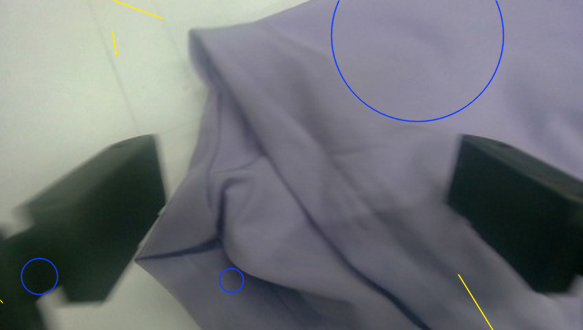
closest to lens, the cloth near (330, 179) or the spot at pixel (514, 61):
the cloth near (330, 179)
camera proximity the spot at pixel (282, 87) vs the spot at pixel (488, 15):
the spot at pixel (282, 87)
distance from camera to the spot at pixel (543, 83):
126 millimetres
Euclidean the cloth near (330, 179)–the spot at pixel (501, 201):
49 millimetres
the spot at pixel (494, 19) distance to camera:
140 millimetres
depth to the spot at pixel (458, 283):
95 millimetres
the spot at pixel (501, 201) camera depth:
72 millimetres
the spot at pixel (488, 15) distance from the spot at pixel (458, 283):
125 millimetres
